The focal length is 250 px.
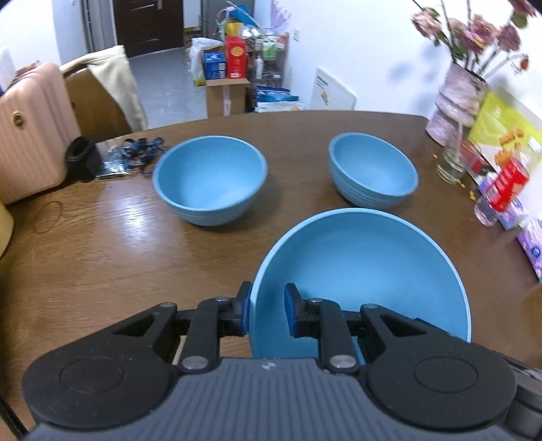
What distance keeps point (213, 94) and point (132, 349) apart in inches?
77.04

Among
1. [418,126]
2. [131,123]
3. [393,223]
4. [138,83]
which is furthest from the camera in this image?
[138,83]

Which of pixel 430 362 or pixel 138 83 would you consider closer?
pixel 430 362

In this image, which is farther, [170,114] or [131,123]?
[170,114]

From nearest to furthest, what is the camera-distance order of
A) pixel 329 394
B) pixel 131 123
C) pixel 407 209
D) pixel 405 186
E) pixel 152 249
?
pixel 329 394 → pixel 152 249 → pixel 405 186 → pixel 407 209 → pixel 131 123

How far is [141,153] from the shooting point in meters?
0.417

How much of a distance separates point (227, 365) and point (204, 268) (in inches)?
10.49

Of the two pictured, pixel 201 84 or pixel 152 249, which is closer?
pixel 152 249

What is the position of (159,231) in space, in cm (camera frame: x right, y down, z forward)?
(-16.3, 0.7, 34.0)

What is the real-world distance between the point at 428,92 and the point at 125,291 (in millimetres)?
990

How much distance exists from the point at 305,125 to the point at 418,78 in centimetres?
55.8

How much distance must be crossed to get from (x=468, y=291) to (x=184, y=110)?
2337 mm

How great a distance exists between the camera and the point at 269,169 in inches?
17.11

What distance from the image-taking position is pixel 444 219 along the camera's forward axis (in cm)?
40.4

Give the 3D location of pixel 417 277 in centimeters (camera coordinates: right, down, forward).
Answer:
(10.7, 3.7, 16.0)

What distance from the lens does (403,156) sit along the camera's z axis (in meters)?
0.382

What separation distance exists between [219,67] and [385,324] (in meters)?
1.917

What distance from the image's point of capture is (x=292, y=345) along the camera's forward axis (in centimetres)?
15.4

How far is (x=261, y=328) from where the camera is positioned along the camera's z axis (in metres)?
0.133

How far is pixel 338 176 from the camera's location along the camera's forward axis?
355 millimetres

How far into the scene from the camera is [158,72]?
2.707 m

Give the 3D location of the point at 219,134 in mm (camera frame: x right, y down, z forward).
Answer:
(-107, -188, 491)

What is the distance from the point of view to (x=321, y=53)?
1.218 meters
